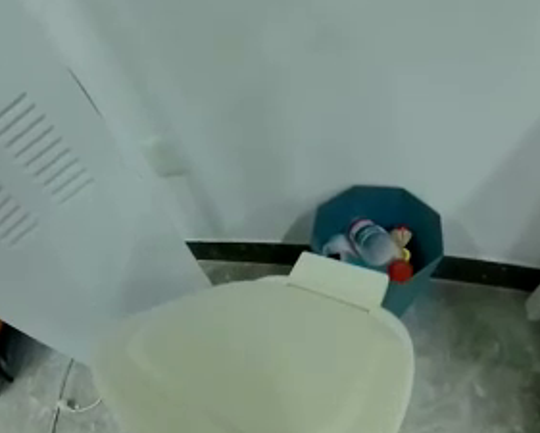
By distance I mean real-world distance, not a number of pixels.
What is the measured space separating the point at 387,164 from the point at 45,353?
116.8 centimetres

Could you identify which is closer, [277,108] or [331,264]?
[331,264]

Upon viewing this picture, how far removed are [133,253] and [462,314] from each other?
68.5 centimetres

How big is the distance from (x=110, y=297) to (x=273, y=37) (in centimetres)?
44.8

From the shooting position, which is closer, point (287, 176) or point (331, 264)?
point (331, 264)

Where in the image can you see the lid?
(262, 368)

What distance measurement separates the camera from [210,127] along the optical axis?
0.552m

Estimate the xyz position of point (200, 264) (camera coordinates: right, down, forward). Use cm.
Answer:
(-21.0, 14.2, 86.5)

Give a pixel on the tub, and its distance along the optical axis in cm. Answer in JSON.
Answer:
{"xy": [377, 245], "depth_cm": 48.3}

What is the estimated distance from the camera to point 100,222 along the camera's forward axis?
31.4 cm

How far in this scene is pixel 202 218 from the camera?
2.413ft

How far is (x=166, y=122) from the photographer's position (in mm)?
557

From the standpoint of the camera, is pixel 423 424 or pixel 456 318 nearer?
pixel 423 424

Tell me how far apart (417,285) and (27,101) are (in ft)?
1.852

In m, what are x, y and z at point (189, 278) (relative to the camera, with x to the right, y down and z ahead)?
(-0.130, 0.096, 0.449)

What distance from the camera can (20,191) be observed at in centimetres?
24.2

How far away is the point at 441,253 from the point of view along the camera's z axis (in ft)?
1.406

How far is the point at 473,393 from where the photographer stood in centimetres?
47.0

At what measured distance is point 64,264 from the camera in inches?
11.92
